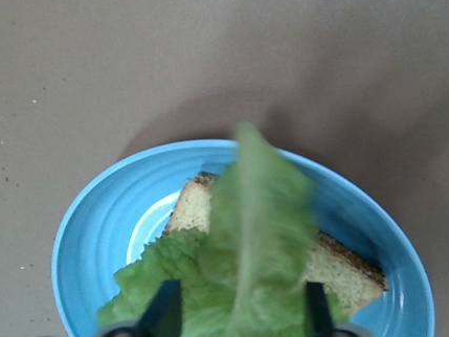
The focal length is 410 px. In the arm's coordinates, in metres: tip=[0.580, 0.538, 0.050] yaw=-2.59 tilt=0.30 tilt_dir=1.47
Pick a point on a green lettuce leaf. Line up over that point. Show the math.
Green lettuce leaf: at (248, 260)
Where the gripper would land: (244, 304)
Offset right in the image ≈ 0.003 m
Offset up in the image ≈ 0.024 m
Image right, in the arm's axes = (cos(yaw), sin(yaw)) = (cos(-2.59), sin(-2.59)) = (-0.852, -0.524)
Image up, in the arm's axes = (-sin(yaw), cos(yaw)) = (0.524, -0.852)
Move = offset right × image right + offset up × image up = 0.003 × (-0.852, -0.524) + 0.024 × (0.524, -0.852) = (0.010, -0.022) m
New position = tip + move = (0.580, 0.538) + (0.010, -0.022) = (0.590, 0.516) m
Distance to move = √(0.010² + (-0.022)²) = 0.024 m
Already lined up (within 0.02 m)? 0.024 ≥ 0.02, so no
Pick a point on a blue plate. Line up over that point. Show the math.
Blue plate: at (91, 249)
Where the gripper would land: (244, 304)
Offset right in the image ≈ -0.093 m
Offset up in the image ≈ -0.008 m (measured parallel to the ground, though from here the point appears above the landing spot)
Image right, in the arm's axes = (cos(yaw), sin(yaw)) = (cos(-2.59), sin(-2.59)) = (-0.852, -0.524)
Image up, in the arm's axes = (-sin(yaw), cos(yaw)) = (0.524, -0.852)
Move = offset right × image right + offset up × image up = -0.093 × (-0.852, -0.524) + (-0.008) × (0.524, -0.852) = (0.075, 0.056) m
New position = tip + move = (0.580, 0.538) + (0.075, 0.056) = (0.655, 0.594) m
Distance to move = √(0.075² + 0.056²) = 0.094 m
Already lined up (within 0.02 m)? 0.094 ≥ 0.02, so no
